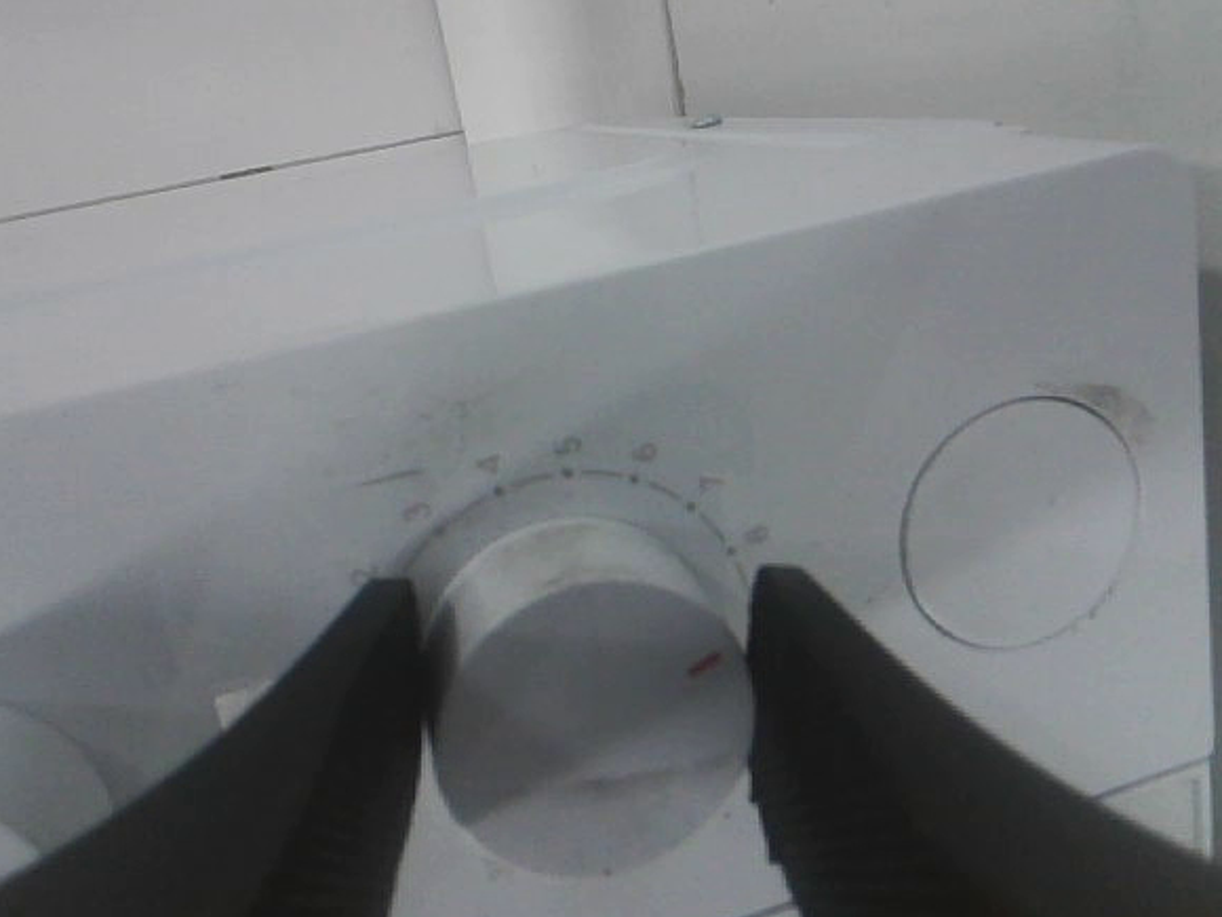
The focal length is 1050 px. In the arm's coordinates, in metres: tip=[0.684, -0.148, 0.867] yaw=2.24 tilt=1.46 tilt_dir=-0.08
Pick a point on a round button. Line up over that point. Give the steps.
Round button: at (1018, 521)
Going straight down, the gripper lands at: (566, 653)
Offset right in the picture ≈ -0.008 m (measured in the arm's xy plane; from this camera angle, the point appears right of the landing spot)
Offset up in the picture ≈ -0.009 m (measured in the arm's xy plane; from this camera angle, the point appears above the landing spot)
Picture right, in the arm's axes = (cos(yaw), sin(yaw)) = (cos(2.24), sin(2.24)) = (-0.620, 0.784)
Picture up, in the arm's axes = (-sin(yaw), cos(yaw)) = (-0.784, -0.620)
Move = offset right × picture right + offset up × picture up = -0.008 × (-0.620, 0.784) + (-0.009) × (-0.784, -0.620) = (0.012, -0.001) m
Goal = tip + move = (0.684, -0.148) + (0.012, -0.001) = (0.696, -0.149) m
Distance to move = √(0.012² + (-0.001)²) = 0.012 m
Lined up already (within 0.02 m)? 0.012 < 0.02, so yes
